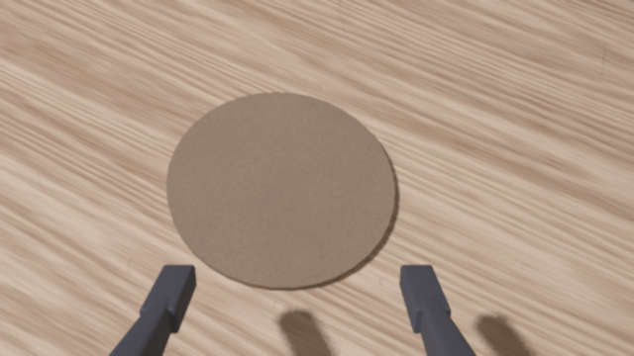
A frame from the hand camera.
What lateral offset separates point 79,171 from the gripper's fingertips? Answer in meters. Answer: left 0.09 meters
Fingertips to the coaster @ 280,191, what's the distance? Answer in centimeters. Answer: ~7 centimeters
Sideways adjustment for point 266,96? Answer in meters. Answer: left 0.02 meters
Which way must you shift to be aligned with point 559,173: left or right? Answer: right
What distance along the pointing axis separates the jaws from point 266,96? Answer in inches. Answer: ~4 inches
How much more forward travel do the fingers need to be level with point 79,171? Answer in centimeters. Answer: ~7 centimeters
